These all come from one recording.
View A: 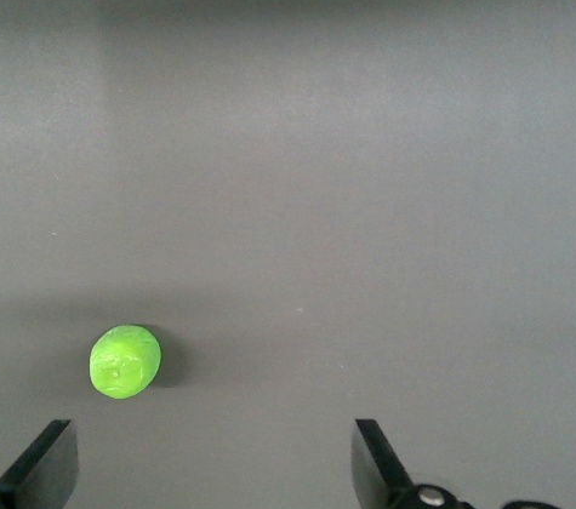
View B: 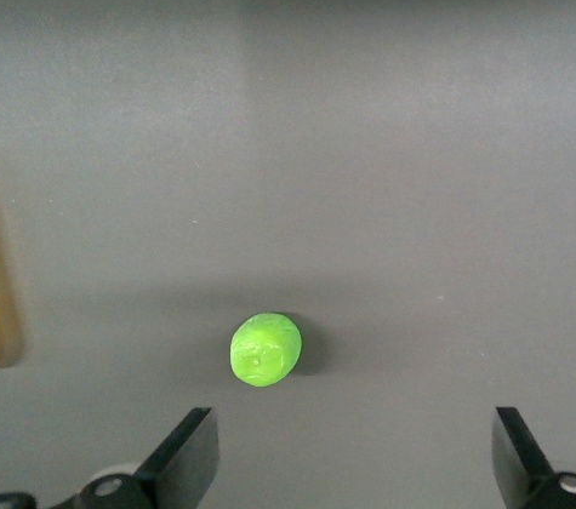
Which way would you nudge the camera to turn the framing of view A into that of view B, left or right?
Left
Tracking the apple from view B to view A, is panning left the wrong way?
No
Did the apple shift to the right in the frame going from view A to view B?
Yes
